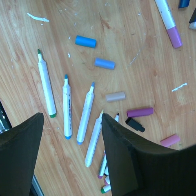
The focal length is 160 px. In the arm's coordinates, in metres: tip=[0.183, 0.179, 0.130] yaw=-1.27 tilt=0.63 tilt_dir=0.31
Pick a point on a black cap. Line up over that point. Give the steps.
Black cap: at (135, 124)
Going straight down, the gripper lands at: (75, 91)
Offset right in the picture: about 0.101 m
Offset up in the picture: about -0.053 m
Picture right, in the arm's axes = (cos(yaw), sin(yaw)) = (cos(-1.27), sin(-1.27)) = (0.296, -0.955)
Picture up, in the arm's axes = (-sin(yaw), cos(yaw)) = (0.955, 0.296)
Move = offset right * picture right + offset up * picture up = 0.101 * (0.296, -0.955) + (-0.053) * (0.955, 0.296) = (-0.021, -0.112) m
New position = tip + move = (0.183, 0.179) + (-0.021, -0.112) = (0.162, 0.067) m
Distance to move = sqrt((-0.021)^2 + (-0.112)^2) = 0.114 m
Lined up to begin with (within 0.02 m)? 0.114 >= 0.02, so no
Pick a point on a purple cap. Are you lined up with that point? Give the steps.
Purple cap: at (139, 112)
Going straight down, the gripper lands at: (75, 91)
Offset right in the picture: about 0.107 m
Offset up in the picture: about -0.031 m
Picture right, in the arm's axes = (cos(yaw), sin(yaw)) = (cos(-1.27), sin(-1.27)) = (0.296, -0.955)
Picture up, in the arm's axes = (-sin(yaw), cos(yaw)) = (0.955, 0.296)
Move = offset right * picture right + offset up * picture up = 0.107 * (0.296, -0.955) + (-0.031) * (0.955, 0.296) = (0.002, -0.111) m
New position = tip + move = (0.183, 0.179) + (0.002, -0.111) = (0.185, 0.068) m
Distance to move = sqrt(0.002^2 + (-0.111)^2) = 0.111 m
Lined up (within 0.02 m)? 0.111 >= 0.02, so no
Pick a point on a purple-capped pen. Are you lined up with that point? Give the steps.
Purple-capped pen: at (169, 24)
Going straight down, the gripper lands at: (75, 91)
Offset right in the picture: about 0.136 m
Offset up in the picture: about 0.103 m
Picture right, in the arm's axes = (cos(yaw), sin(yaw)) = (cos(-1.27), sin(-1.27)) = (0.296, -0.955)
Picture up, in the arm's axes = (-sin(yaw), cos(yaw)) = (0.955, 0.296)
Move = offset right * picture right + offset up * picture up = 0.136 * (0.296, -0.955) + 0.103 * (0.955, 0.296) = (0.139, -0.099) m
New position = tip + move = (0.183, 0.179) + (0.139, -0.099) = (0.322, 0.080) m
Distance to move = sqrt(0.139^2 + (-0.099)^2) = 0.171 m
Lined up (within 0.02 m)? 0.171 >= 0.02, so no
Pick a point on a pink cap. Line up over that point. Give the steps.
Pink cap: at (169, 140)
Going straight down, the gripper lands at: (75, 91)
Offset right in the picture: about 0.166 m
Offset up in the picture: about -0.084 m
Picture right, in the arm's axes = (cos(yaw), sin(yaw)) = (cos(-1.27), sin(-1.27)) = (0.296, -0.955)
Picture up, in the arm's axes = (-sin(yaw), cos(yaw)) = (0.955, 0.296)
Move = offset right * picture right + offset up * picture up = 0.166 * (0.296, -0.955) + (-0.084) * (0.955, 0.296) = (-0.031, -0.183) m
New position = tip + move = (0.183, 0.179) + (-0.031, -0.183) = (0.152, -0.004) m
Distance to move = sqrt((-0.031)^2 + (-0.183)^2) = 0.186 m
Lined up to begin with (within 0.02 m)? 0.186 >= 0.02, so no
